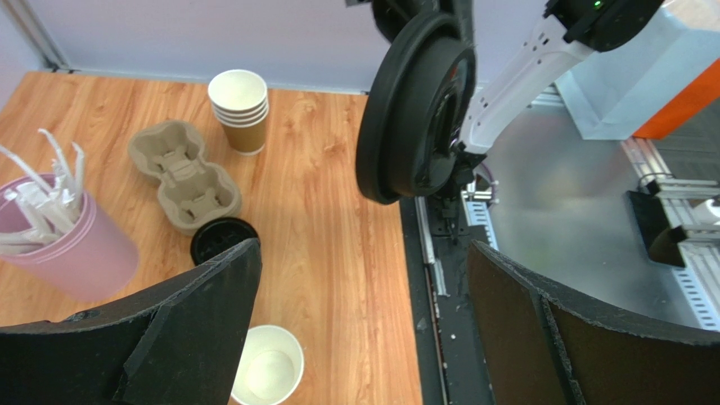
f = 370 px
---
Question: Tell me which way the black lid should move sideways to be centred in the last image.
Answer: Right

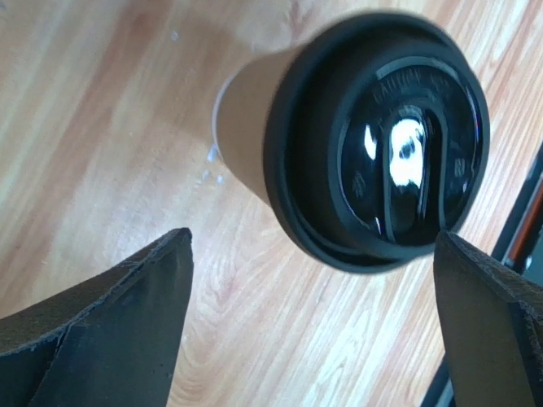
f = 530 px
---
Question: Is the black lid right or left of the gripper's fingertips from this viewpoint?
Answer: Right

